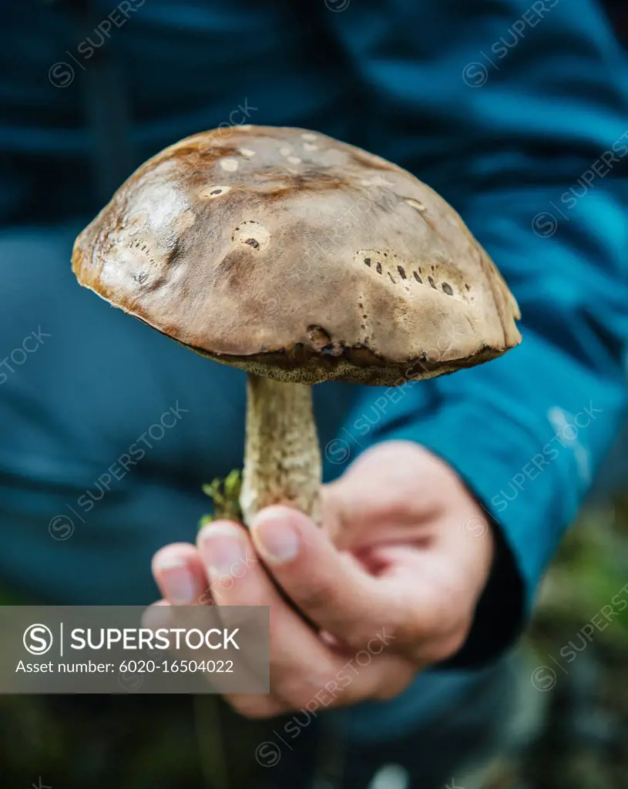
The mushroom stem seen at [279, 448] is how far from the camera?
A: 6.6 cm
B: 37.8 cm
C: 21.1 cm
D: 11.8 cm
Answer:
B
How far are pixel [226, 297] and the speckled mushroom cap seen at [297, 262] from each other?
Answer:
2.3 cm
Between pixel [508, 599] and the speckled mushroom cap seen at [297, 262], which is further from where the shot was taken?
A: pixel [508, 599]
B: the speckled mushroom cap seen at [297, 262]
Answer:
A
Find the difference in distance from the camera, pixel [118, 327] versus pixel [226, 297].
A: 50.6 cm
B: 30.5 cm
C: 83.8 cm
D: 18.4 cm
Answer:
D
